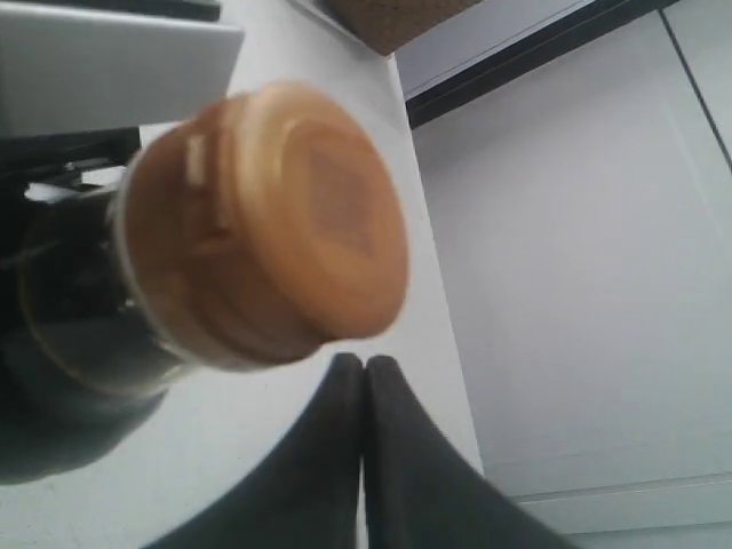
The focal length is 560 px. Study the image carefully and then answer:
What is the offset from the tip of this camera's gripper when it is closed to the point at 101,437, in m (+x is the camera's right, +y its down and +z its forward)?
(-0.057, 0.009, 0.005)

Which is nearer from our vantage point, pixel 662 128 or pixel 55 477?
pixel 55 477

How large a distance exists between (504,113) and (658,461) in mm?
786

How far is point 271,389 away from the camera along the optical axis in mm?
413

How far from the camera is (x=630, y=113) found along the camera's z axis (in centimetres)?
115.4

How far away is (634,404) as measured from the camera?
39.49 inches

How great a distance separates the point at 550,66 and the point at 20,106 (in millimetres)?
1347

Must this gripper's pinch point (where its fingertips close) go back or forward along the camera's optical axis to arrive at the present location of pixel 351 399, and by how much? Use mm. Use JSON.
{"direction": "back", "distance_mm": 25}

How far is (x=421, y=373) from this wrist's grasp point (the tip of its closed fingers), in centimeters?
51.4

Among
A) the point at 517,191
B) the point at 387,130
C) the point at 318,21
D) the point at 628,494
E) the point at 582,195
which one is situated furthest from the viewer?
the point at 517,191

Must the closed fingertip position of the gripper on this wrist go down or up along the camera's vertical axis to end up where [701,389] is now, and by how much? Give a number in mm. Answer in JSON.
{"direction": "down", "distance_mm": 200}

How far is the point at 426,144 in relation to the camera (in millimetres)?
1431

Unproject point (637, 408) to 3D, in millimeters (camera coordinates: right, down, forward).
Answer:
(480, 277, 999)

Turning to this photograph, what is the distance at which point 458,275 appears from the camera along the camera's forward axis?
126.7 centimetres

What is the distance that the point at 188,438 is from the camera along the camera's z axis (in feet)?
1.116

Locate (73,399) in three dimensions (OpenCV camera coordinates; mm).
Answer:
(-56, 29, 110)

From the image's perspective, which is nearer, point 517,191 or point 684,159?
point 684,159

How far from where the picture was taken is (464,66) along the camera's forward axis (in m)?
1.331

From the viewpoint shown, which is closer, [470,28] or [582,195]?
[582,195]

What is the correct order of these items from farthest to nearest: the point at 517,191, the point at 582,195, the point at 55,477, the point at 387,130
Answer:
1. the point at 517,191
2. the point at 582,195
3. the point at 387,130
4. the point at 55,477

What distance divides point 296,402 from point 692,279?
2.781 ft

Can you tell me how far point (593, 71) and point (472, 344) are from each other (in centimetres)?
64.5

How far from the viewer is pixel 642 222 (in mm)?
1075

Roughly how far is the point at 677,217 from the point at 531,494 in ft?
1.896

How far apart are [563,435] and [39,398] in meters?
1.084

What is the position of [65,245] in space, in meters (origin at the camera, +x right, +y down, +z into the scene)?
(-0.054, -0.001, 0.103)

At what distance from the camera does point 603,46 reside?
123.3 cm
